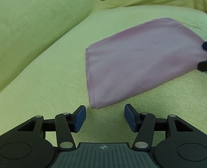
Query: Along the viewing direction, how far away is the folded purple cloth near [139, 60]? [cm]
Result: 23.2 centimetres
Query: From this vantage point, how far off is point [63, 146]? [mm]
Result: 61 millimetres
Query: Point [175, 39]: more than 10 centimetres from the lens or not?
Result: Yes
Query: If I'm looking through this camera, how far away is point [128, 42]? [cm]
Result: 28.8 centimetres
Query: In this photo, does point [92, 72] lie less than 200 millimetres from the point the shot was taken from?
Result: No
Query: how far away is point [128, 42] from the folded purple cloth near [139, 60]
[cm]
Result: 7.9 centimetres
